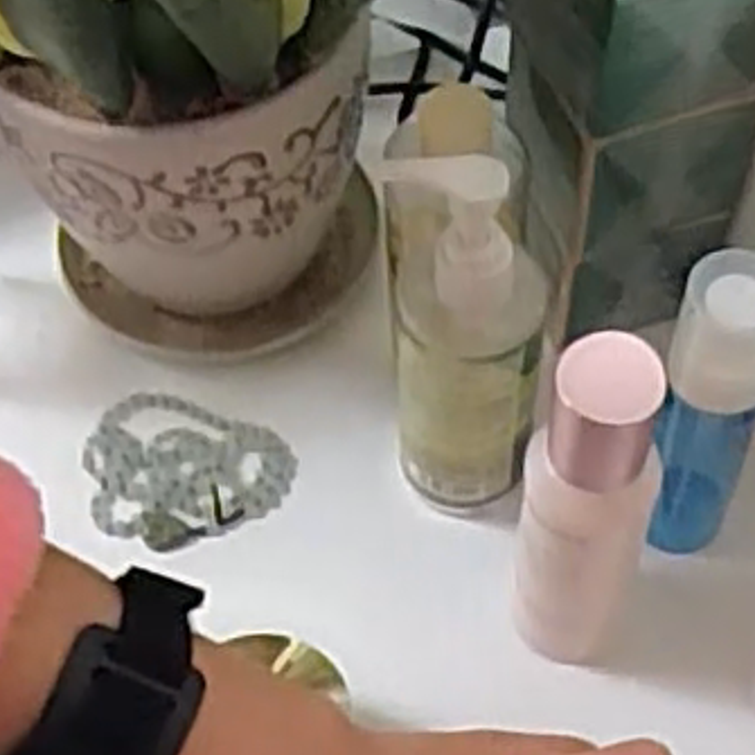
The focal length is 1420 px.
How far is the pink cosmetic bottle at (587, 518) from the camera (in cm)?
48.8
